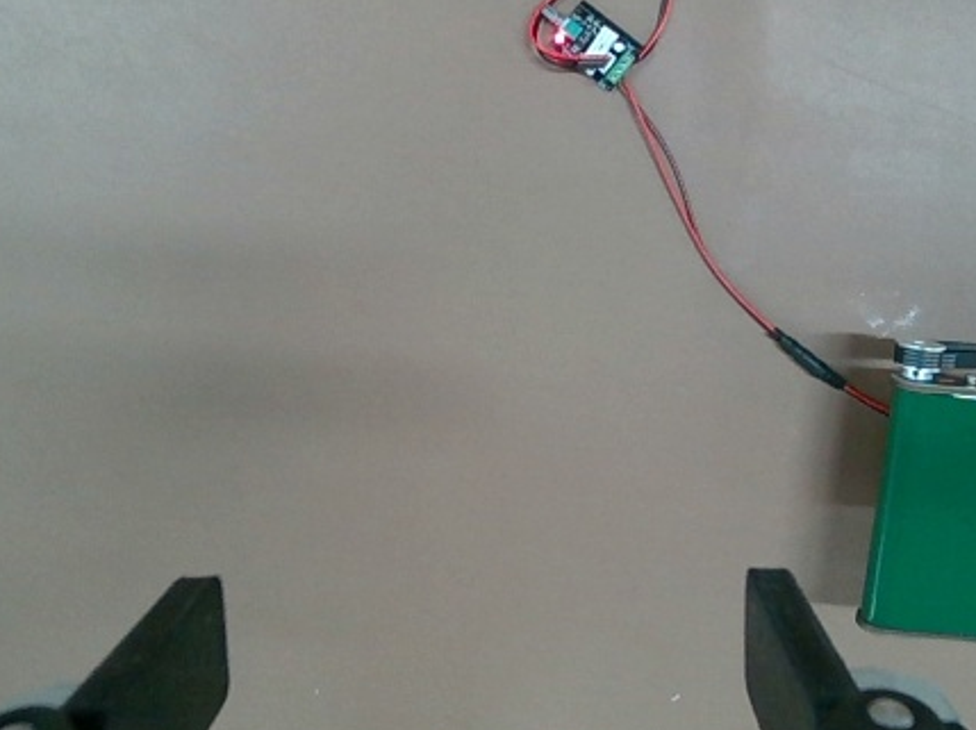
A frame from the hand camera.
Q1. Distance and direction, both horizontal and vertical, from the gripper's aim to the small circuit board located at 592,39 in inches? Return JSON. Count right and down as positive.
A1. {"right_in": 1.5, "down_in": -6.5}

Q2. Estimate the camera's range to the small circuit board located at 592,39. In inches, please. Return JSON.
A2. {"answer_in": 21.5}

